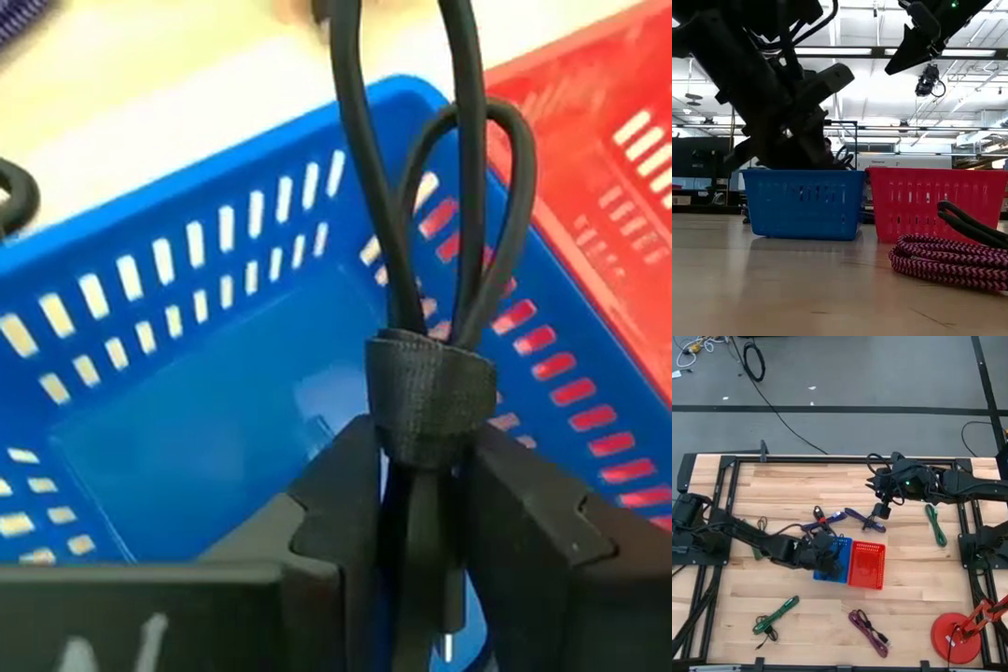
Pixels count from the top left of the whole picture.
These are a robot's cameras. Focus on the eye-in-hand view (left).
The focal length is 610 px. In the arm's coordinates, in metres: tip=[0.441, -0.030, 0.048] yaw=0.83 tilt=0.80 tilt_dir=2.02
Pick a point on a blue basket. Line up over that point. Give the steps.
Blue basket: at (167, 400)
Spot straight below the gripper: (422, 448)
Gap right in the picture: about -0.043 m
Gap up in the picture: about 0.017 m
Picture right, in the arm's axes = (cos(yaw), sin(yaw)) = (cos(0.83), sin(0.83)) = (0.675, 0.738)
Picture up, in the arm's axes = (-sin(yaw), cos(yaw)) = (-0.738, 0.675)
Move = gap right * picture right + gap up * picture up = -0.043 * (0.675, 0.738) + 0.017 * (-0.738, 0.675) = (-0.042, -0.020) m
Target = tip + move = (0.441, -0.030) + (-0.042, -0.020) = (0.399, -0.050) m
Distance to move = sqrt((-0.042)^2 + (-0.020)^2) = 0.047 m
Lined up before moving (within 0.02 m)? 0.047 >= 0.02, so no
